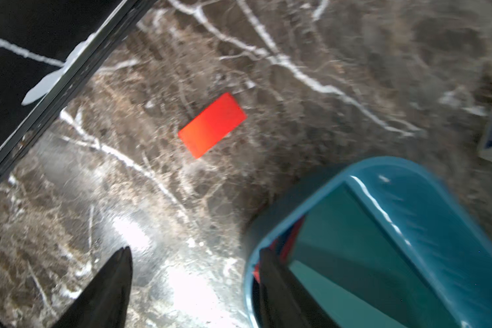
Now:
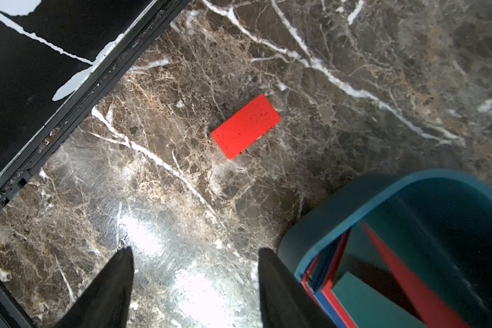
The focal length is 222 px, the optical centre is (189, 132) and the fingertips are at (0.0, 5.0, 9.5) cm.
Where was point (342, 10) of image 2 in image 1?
[308, 6]
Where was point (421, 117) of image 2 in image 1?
[385, 111]
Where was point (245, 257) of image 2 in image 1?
[217, 255]
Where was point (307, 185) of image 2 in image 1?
[277, 181]
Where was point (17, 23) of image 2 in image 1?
out of view
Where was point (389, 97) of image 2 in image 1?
[354, 91]
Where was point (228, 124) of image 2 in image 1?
[195, 123]
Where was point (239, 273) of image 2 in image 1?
[212, 270]
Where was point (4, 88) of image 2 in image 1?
out of view
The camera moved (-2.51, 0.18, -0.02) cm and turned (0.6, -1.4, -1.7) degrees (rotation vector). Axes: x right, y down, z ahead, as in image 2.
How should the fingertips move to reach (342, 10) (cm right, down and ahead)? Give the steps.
In image 1: (308, 6)
Lens distortion: small
Without the rotation = (308, 6) rotated by (-0.6, 1.4, 1.7) degrees = (318, 11)
Shift in x = 318 - 342 = -24 px
Pixels from centre = 318 - 189 = 129 px
Depth = (focal length * move right - pixels from centre * move ahead) / shift = (222 * (-2.51) - 129 * (-0.02)) / (-24) = (-557.22 - (-2.58)) / (-24) = -554.64 / (-24) = 23.1 cm
Right of the camera: about 16.0 cm
Down from the camera: about -11.9 cm
From the fingertips = (right, down, depth) - fingertips = (16.0, -11.9, 23.1) - (0.0, 5.0, 9.5) = (16.0, -16.9, 13.6) cm
Would closing now pinch that exact spot? no
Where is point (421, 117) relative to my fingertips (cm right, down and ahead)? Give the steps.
In image 1: (385, 111)
Lens distortion: small
Without the rotation = (385, 111) rotated by (-0.6, 1.4, 1.7) degrees = (395, 119)
Shift in x = 395 - 421 = -26 px
Pixels from centre = 395 - 189 = 206 px
Depth = (focal length * move right - pixels from centre * move ahead) / shift = (222 * (-2.51) - 206 * (-0.02)) / (-26) = (-557.22 - (-4.12)) / (-26) = -553.1 / (-26) = 21.3 cm
Right of the camera: about 22.4 cm
Down from the camera: about -1.3 cm
From the fingertips = (right, down, depth) - fingertips = (22.4, -1.3, 21.3) - (0.0, 5.0, 9.5) = (22.4, -6.3, 11.8) cm
Would closing now pinch that exact spot? no
